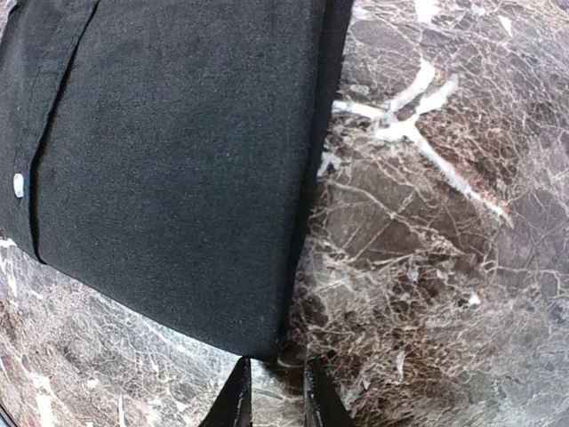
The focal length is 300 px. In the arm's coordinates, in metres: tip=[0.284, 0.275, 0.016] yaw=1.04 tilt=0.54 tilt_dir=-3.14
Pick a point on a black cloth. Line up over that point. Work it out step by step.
Black cloth: pixel (164, 122)
Where the gripper would land: (282, 361)
Error right in the picture ≈ -0.039 m
Error up in the picture ≈ 0.084 m
Picture right, in the arm's axes = (cos(yaw), sin(yaw)) = (cos(1.04), sin(1.04)) = (0.506, 0.862)
Picture up, in the arm's axes = (-sin(yaw), cos(yaw)) = (-0.862, 0.506)
Move = error right · picture right + error up · picture up = -0.039 · (0.506, 0.862) + 0.084 · (-0.862, 0.506) = (-0.092, 0.009) m
Goal = tip + move = (0.284, 0.275) + (-0.092, 0.009) = (0.192, 0.284) m
Length of the move = √((-0.092)² + 0.009²) = 0.092 m
Lined up before the move (within 0.02 m)? 0.092 ≥ 0.02, so no
